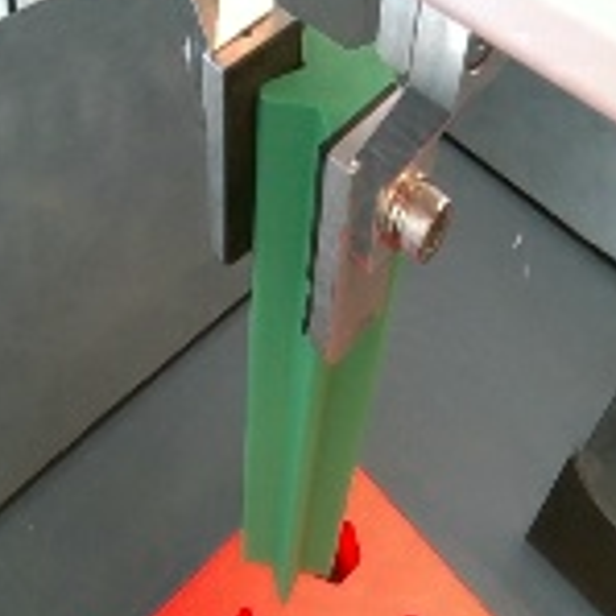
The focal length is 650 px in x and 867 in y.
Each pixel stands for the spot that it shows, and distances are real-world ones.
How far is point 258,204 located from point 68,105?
1.114ft

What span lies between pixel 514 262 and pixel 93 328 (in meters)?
0.357

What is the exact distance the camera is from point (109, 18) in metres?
0.456

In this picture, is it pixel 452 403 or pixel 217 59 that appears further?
pixel 452 403

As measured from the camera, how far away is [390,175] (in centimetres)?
11.2

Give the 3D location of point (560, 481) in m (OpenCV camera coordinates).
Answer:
(0.151, 0.079, 0.396)

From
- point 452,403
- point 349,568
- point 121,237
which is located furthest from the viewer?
point 452,403

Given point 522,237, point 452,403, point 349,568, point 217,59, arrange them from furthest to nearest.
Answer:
point 522,237
point 452,403
point 349,568
point 217,59

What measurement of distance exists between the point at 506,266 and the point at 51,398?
38.3cm

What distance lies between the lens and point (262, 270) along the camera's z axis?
15.3 centimetres

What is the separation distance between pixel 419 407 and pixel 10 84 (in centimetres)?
32.8

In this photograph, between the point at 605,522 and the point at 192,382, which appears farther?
the point at 192,382

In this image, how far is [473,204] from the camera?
62.0 cm

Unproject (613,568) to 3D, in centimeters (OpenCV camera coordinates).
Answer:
(18.2, 11.7, 38.9)

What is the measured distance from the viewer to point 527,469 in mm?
466

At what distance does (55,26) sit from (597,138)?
0.445 m

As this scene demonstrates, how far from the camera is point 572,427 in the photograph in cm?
49.0

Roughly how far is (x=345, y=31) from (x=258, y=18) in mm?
468

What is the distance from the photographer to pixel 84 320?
0.439 metres

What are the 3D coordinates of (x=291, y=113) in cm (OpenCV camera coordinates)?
(-0.4, -2.9, 13.4)

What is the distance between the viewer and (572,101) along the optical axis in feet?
1.970

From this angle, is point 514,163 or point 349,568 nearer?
point 349,568

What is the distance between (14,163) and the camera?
1.356 ft
